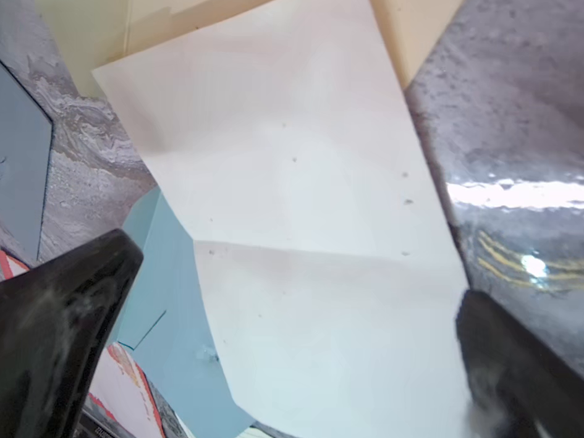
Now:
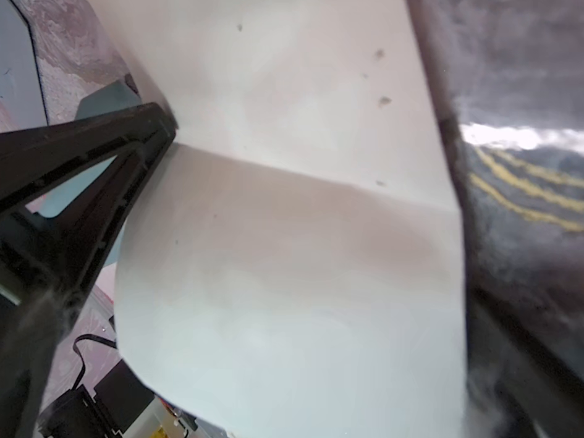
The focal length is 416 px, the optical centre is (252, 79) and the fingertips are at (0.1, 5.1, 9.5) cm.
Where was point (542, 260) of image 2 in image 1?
[524, 310]
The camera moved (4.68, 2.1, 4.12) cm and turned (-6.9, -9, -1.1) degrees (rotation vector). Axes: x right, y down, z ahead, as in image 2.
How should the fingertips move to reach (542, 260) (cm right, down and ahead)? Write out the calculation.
In image 1: (524, 310)
Lens distortion: small
Corrected for the turn = (524, 310) rotated by (6.9, 9, 1.1) degrees = (603, 278)
Disparity in x = 603 - 542 = 61 px
Pixels from centre = 603 - 252 = 351 px
Depth = (focal length × move right - pixels from centre × move ahead) / disparity = (416 × 4.68 - 351 × 4.12) / 61 = (1946.88 - 1446.12) / 61 = 500.76 / 61 = 8.2 cm
Right of the camera ≈ 5.7 cm
Down from the camera ≈ 3.3 cm
Offset = (right, down, depth) - fingertips = (5.7, 3.3, 8.2) - (0.1, 5.1, 9.5) = (5.6, -1.8, -1.3) cm
Between the fingers? no
